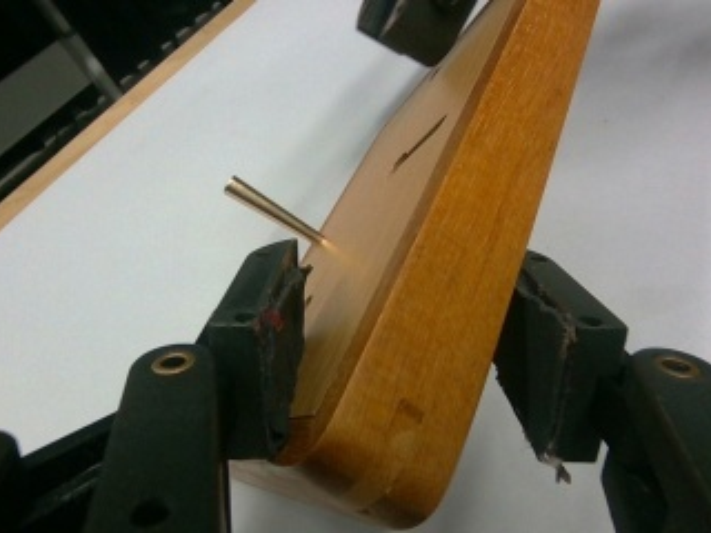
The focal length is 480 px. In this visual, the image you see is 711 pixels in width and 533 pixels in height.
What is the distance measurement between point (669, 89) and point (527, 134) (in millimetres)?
184

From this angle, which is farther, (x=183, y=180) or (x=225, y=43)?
(x=225, y=43)

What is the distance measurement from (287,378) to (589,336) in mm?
47

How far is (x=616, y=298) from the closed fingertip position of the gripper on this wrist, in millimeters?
97

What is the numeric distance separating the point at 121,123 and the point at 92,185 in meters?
0.07

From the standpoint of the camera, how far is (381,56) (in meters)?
0.32

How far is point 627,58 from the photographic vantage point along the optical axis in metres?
0.24

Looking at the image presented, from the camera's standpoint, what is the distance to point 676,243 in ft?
0.56

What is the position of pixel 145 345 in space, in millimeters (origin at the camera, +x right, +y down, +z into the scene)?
(-95, 36, 217)

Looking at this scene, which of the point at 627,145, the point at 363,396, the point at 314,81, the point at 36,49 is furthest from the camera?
the point at 36,49

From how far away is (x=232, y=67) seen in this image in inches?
14.95

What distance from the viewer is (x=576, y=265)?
0.582ft

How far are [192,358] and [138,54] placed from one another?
2120 mm

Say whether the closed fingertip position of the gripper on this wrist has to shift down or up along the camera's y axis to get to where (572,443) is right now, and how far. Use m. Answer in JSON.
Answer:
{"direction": "down", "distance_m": 0.025}

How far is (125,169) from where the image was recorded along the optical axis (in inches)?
12.88

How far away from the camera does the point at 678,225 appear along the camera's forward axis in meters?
0.17

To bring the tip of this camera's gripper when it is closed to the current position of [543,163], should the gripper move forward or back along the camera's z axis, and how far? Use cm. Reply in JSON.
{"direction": "back", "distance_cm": 2.6}

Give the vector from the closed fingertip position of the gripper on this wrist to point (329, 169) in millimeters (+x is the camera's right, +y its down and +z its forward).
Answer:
(-23, -54, 146)

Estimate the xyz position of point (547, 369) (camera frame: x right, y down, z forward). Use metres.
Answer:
(0.030, 0.016, 0.075)

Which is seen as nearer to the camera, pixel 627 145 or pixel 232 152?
pixel 627 145

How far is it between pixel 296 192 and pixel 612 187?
0.15 meters

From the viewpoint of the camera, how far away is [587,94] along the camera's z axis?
23.5 cm

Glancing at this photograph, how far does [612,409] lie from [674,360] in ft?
0.04

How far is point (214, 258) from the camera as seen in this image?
23.9cm

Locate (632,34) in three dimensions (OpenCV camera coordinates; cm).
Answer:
(14.6, -12.3, 25.5)

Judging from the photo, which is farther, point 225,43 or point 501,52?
point 225,43

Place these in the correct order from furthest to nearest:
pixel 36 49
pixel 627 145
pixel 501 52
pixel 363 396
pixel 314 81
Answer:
1. pixel 36 49
2. pixel 314 81
3. pixel 627 145
4. pixel 501 52
5. pixel 363 396
